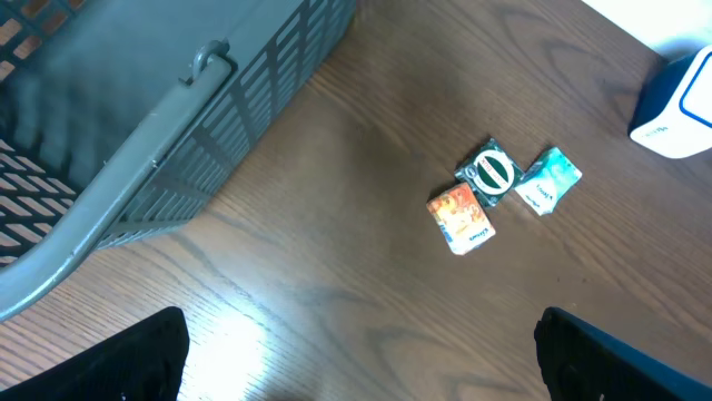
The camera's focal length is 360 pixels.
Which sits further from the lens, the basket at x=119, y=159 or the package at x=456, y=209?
The package
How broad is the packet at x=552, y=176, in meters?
0.051 m
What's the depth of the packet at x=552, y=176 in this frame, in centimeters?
45.1 cm
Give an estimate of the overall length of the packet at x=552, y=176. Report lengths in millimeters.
76 mm
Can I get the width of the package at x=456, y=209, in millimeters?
54 mm
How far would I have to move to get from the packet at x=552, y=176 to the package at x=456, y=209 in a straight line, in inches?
5.3 in
